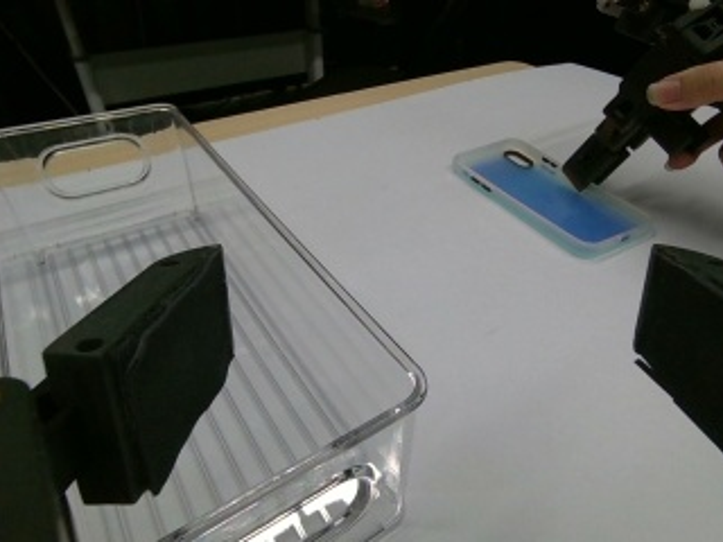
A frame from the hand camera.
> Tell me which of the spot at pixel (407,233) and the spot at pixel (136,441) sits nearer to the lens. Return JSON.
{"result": "spot at pixel (136,441)"}
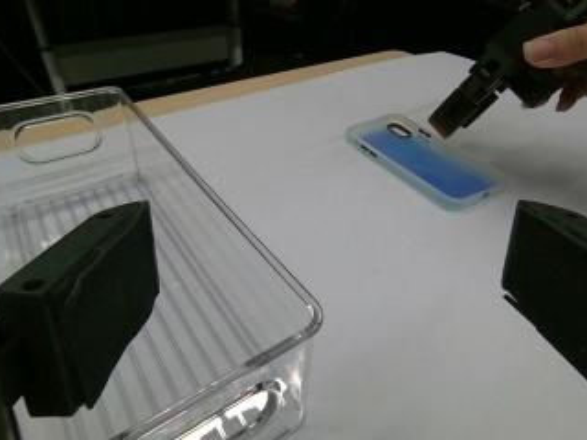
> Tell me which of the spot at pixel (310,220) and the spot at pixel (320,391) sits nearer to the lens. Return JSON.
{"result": "spot at pixel (320,391)"}
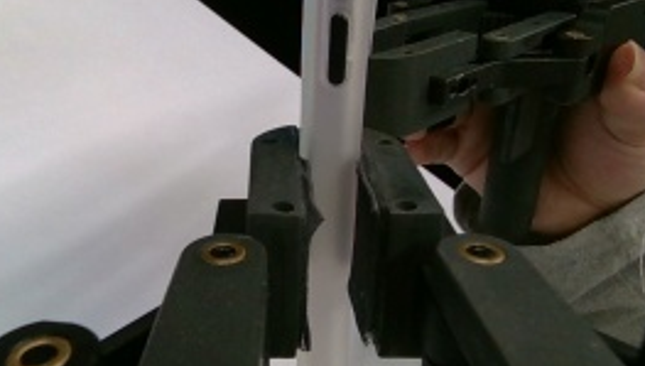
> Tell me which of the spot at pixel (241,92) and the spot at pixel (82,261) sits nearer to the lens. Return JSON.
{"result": "spot at pixel (82,261)"}
